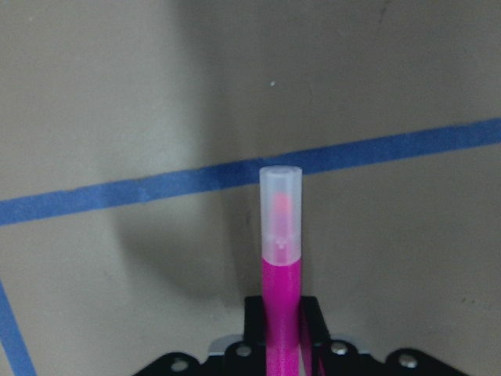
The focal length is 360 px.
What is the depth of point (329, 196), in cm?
14.7
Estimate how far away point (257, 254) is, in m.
0.152
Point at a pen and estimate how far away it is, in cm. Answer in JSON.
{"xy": [279, 180], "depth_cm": 13.3}
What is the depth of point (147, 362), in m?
0.164
